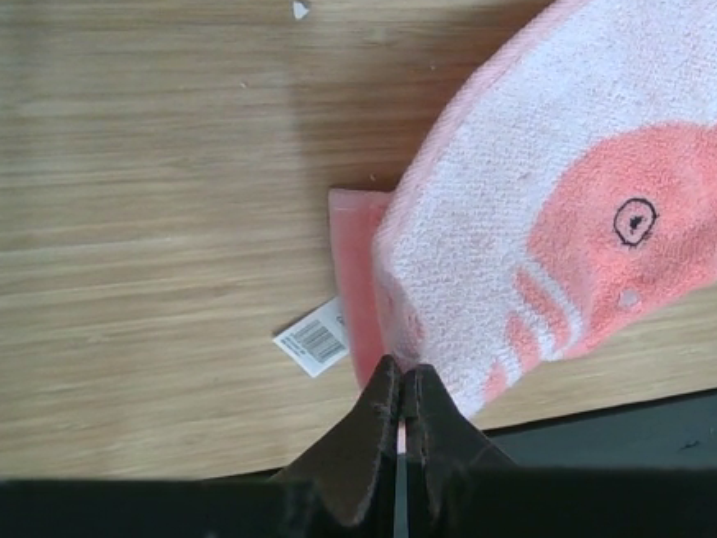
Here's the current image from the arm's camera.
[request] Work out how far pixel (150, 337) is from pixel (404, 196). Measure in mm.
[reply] approx. 109 mm
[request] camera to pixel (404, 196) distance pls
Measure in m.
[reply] approx. 0.226 m
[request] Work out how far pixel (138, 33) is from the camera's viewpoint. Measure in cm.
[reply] approx. 18.4 cm
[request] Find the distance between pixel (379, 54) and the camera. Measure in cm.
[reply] approx. 20.0 cm
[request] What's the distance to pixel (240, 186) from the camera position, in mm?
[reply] approx. 218 mm
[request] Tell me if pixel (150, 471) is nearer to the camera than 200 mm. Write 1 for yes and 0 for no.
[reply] 0
